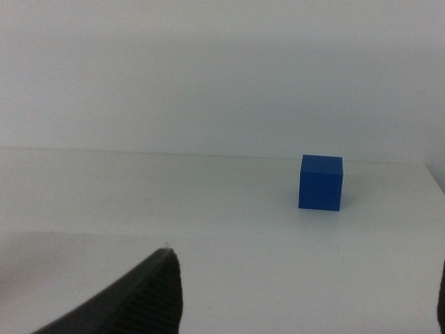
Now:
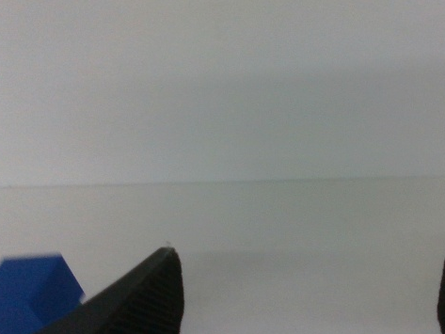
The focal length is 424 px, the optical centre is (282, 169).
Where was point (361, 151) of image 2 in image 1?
[267, 130]
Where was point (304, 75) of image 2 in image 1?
[218, 45]
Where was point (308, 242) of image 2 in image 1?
[206, 200]
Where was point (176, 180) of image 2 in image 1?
[73, 147]
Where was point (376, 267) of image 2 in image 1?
[271, 219]
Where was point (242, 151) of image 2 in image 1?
[149, 120]
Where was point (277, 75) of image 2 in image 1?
[191, 42]
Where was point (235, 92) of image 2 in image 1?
[148, 55]
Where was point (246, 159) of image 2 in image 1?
[152, 129]
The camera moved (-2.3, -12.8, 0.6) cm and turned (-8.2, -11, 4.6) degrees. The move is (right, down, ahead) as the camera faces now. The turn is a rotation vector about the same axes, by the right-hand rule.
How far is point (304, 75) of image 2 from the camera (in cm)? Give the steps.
In image 1: (218, 45)
Lens distortion: small
Corrected for the turn = (218, 45) rotated by (8.2, 11, -4.6) degrees = (286, -20)
Parallax in y = -20 - 75 = -95 px
Pixels from centre = -20 - 169 = -189 px
Depth = (focal length * move down - pixels from centre * move ahead) / parallax = (424 * (-12.8) - (-189) * 0.6) / (-95) = (-5427.2 - (-113.4)) / (-95) = -5313.8 / (-95) = 55.9 cm
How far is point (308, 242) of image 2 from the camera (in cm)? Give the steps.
In image 1: (206, 200)
Lens distortion: small
Corrected for the turn = (206, 200) rotated by (8.2, 11, -4.6) degrees = (289, 142)
Parallax in y = 142 - 242 = -100 px
Pixels from centre = 142 - 169 = -27 px
Depth = (focal length * move down - pixels from centre * move ahead) / parallax = (424 * (-12.8) - (-27) * 0.6) / (-100) = (-5427.2 - (-16.2)) / (-100) = -5411 / (-100) = 54.1 cm
